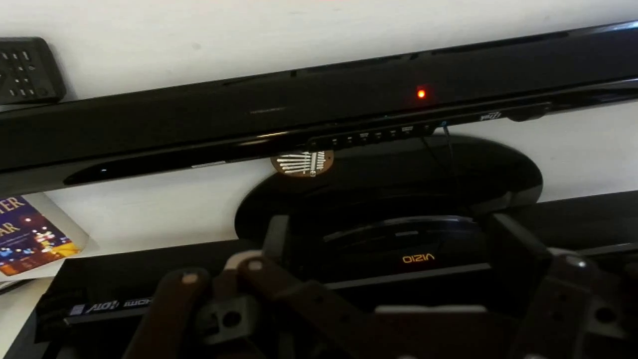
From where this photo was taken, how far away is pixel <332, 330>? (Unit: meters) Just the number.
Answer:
0.080
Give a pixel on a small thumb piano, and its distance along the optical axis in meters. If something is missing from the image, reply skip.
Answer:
<301, 165>, 0.393m
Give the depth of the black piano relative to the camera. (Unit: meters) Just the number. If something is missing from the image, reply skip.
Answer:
skip
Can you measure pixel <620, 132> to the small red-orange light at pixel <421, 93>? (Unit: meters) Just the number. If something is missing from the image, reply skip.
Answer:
0.313
